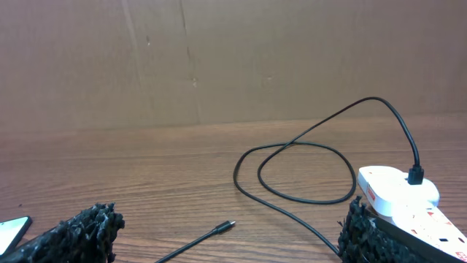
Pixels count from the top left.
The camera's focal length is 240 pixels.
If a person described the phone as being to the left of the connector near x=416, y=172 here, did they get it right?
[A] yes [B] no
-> [A] yes
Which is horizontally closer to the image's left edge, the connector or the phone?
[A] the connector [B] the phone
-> [B] the phone
